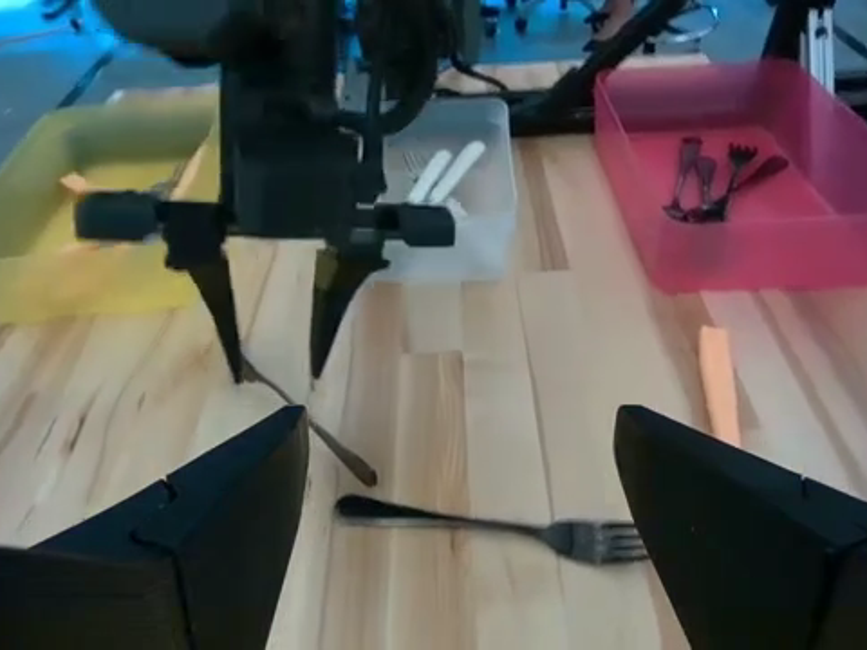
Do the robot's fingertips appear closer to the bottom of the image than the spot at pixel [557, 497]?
No

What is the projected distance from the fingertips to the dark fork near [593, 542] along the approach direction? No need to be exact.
15 cm

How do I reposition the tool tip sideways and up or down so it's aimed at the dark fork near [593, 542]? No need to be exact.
Right 9 cm; down 15 cm

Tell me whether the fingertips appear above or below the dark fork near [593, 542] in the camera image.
Above

